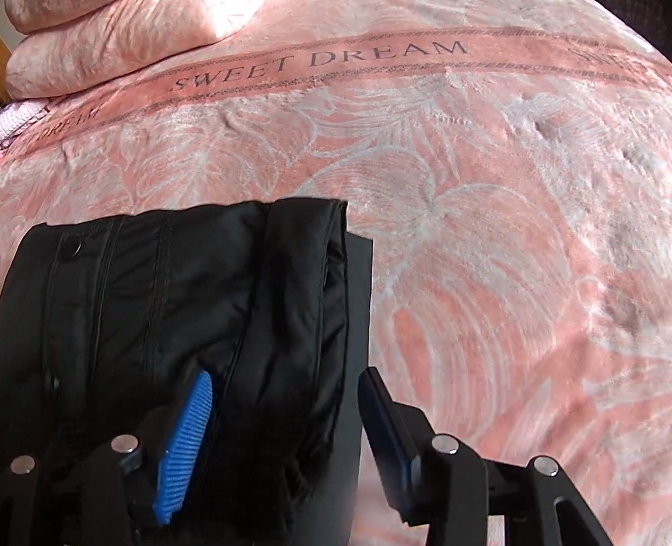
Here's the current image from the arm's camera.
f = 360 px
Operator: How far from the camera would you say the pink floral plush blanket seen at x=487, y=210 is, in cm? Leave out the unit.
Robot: 25.1
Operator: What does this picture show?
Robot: A robot gripper with blue pads reaches over a folded black garment lying on a pink patterned blanket printed with the words "SWEET DREAM".
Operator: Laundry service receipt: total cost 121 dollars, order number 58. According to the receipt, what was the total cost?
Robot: The total cost was 121 dollars.
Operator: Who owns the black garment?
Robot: The photo doesn't show who owns it.
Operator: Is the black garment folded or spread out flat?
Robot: Folded
